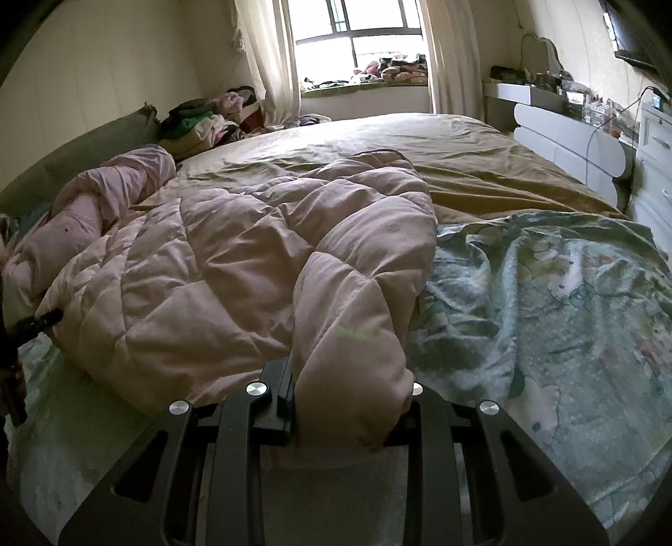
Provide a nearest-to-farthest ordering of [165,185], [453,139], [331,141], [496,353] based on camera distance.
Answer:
[496,353], [453,139], [331,141], [165,185]

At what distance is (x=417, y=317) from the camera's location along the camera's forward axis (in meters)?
0.196

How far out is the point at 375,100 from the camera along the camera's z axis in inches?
78.24

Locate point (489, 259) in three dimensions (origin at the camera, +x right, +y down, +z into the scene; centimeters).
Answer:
(14.8, -1.5, 21.4)

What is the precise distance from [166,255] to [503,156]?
2.128 feet

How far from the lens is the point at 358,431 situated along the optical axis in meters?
0.066

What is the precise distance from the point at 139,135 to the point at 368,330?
216.6 centimetres

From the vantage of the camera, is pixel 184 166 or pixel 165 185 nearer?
pixel 165 185

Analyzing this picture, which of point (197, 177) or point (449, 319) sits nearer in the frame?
point (449, 319)

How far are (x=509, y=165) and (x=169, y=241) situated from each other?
59.0cm

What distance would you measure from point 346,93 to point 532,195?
7.663ft

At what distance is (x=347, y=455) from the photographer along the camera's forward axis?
0.236 feet

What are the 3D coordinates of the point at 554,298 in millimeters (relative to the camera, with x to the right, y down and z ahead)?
(203, 21, 172)

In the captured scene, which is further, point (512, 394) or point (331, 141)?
point (331, 141)

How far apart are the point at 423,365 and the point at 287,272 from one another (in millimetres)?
111

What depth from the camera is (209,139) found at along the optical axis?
4.886ft

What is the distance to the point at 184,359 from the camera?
0.416ft

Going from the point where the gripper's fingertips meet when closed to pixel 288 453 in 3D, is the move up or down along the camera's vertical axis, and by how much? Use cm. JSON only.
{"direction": "down", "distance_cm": 3.6}

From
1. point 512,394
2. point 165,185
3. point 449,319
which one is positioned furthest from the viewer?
point 165,185

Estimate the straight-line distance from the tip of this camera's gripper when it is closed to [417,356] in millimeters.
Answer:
73

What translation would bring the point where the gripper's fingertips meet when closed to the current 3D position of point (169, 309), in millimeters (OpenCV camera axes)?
(-108, -15, 13)

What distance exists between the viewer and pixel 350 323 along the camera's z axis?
0.081 metres

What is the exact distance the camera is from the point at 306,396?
73 mm

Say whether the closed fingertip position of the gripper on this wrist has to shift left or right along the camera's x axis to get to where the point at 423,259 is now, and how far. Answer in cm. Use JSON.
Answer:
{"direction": "right", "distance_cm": 3.7}

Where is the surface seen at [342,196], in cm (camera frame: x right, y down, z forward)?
(0.6, -5.9, 18.7)

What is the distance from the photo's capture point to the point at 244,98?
1.752m
